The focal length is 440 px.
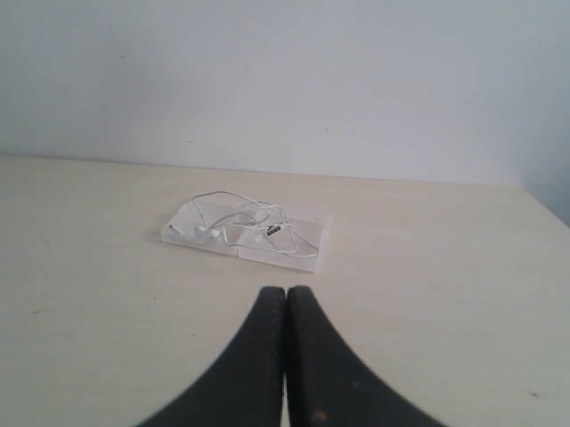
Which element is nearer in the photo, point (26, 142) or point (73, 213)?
point (73, 213)

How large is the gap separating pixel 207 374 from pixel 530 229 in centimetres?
62.6

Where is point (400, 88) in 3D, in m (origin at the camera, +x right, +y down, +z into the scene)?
(0.166, -0.154, 0.630)

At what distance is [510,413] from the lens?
1.102 ft

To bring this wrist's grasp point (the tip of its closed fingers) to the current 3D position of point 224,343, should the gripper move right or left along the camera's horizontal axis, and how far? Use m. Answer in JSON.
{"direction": "left", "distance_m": 0.050}

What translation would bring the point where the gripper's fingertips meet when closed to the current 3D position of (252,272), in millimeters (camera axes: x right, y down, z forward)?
(-33, 49, 346)

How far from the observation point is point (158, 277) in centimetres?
44.8

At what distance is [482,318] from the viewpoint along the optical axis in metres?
0.429

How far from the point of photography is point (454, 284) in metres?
0.475

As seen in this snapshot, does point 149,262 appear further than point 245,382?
Yes

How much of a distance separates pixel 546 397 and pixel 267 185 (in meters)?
0.422

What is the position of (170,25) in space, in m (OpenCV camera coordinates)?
(-0.153, -0.232, 0.598)

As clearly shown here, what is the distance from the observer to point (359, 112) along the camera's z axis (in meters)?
0.649

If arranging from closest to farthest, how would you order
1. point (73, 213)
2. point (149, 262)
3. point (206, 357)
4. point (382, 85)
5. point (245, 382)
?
point (245, 382) < point (206, 357) < point (149, 262) < point (73, 213) < point (382, 85)

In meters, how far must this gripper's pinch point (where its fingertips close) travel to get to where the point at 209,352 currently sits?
0.273

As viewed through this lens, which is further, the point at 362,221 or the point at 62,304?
the point at 362,221

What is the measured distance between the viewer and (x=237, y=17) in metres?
0.592

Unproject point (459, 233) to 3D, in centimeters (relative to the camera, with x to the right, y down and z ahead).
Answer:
(22.7, 4.8, 57.2)

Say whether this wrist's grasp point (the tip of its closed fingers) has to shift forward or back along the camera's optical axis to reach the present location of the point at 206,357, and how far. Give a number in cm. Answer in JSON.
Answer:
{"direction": "forward", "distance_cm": 24.3}

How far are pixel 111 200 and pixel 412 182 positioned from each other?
0.451 meters

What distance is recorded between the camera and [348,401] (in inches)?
2.64

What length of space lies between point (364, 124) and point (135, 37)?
34.6cm

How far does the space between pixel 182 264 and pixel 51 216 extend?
19.3 cm

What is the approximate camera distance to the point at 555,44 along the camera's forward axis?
23.50 inches

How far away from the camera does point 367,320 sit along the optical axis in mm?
414

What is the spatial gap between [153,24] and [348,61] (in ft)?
0.888

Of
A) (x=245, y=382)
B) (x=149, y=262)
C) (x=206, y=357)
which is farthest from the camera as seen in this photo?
(x=149, y=262)
